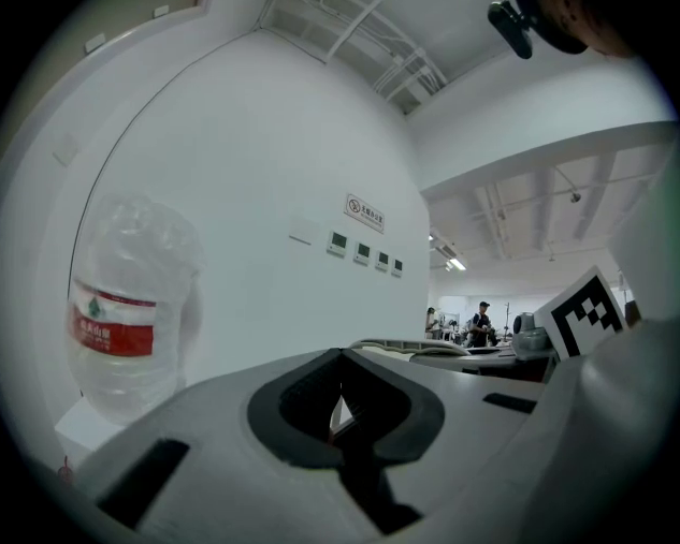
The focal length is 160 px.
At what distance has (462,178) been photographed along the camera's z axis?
3.228ft

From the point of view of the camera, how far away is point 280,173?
540mm

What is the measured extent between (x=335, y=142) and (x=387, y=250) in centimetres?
63.9

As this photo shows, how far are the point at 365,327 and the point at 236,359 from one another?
0.523 meters

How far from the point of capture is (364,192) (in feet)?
2.581

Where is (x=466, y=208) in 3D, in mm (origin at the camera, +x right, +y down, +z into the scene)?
(2702, -1346, 2824)

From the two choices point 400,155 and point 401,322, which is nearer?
point 401,322

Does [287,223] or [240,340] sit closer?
[240,340]

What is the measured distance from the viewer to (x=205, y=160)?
1.259 ft

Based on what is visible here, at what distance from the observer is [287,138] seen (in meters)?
0.560

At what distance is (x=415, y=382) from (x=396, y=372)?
0.037ft

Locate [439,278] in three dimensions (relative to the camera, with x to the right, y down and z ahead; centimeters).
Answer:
(346.6, 22.8, 513.4)

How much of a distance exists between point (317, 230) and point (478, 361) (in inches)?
23.61

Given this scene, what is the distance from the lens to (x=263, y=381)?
2.50 inches

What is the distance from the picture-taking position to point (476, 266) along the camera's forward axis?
458.8cm

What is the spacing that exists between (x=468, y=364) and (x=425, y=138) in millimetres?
1965

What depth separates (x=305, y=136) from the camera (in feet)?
2.008

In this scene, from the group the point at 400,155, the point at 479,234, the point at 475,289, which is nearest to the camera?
the point at 400,155

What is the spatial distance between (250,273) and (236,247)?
0.299 ft

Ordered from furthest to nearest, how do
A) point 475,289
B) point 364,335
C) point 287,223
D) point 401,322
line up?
point 475,289 → point 401,322 → point 364,335 → point 287,223

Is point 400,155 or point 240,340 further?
point 400,155

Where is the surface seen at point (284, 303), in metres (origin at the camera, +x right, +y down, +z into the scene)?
(-0.185, 0.104, 0.518)

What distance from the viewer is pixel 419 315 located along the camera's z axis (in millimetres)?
980
